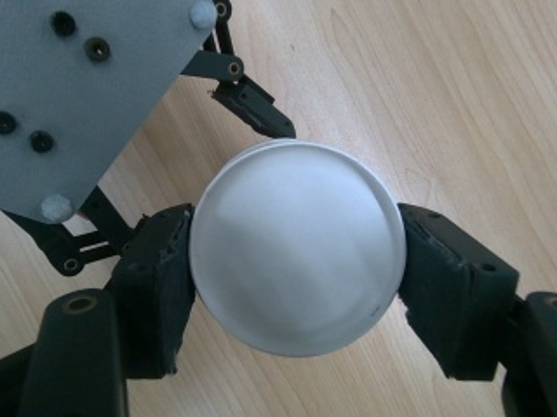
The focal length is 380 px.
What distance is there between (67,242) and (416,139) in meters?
0.23

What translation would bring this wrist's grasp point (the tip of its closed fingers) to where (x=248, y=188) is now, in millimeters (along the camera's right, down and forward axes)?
(-11, -11, -22)

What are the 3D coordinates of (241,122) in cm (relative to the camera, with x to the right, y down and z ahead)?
(-2.7, -6.2, 27.0)

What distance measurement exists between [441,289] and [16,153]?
4.63 inches

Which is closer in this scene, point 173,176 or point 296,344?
point 296,344

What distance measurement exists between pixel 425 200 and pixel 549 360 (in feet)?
0.76

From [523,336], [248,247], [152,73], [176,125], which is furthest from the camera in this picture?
[176,125]

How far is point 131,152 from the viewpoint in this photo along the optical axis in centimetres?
26.9

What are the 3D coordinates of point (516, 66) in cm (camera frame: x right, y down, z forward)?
(16.7, -10.0, 27.4)

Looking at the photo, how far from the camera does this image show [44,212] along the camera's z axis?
0.388 feet

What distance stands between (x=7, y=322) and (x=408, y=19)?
0.37m

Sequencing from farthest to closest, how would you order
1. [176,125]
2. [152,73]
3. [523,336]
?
[176,125]
[152,73]
[523,336]

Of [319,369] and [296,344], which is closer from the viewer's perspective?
[296,344]

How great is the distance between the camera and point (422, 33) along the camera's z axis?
10.64 inches

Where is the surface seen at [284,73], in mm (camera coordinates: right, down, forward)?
(4, -96, 269)

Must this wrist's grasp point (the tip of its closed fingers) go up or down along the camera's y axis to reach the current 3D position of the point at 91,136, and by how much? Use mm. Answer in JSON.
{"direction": "up", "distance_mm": 29}

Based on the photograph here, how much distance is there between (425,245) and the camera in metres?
0.09

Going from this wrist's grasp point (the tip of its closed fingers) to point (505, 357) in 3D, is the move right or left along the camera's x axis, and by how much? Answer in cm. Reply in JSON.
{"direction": "right", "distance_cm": 3.9}

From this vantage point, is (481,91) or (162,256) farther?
(481,91)

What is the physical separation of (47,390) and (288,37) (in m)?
0.27

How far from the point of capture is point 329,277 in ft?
0.30

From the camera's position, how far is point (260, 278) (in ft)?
0.30

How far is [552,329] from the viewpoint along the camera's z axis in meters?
0.06

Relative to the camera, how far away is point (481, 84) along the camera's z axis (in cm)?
27.4

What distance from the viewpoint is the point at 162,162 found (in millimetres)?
270

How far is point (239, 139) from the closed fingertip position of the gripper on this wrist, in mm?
170

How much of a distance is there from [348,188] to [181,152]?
0.661ft
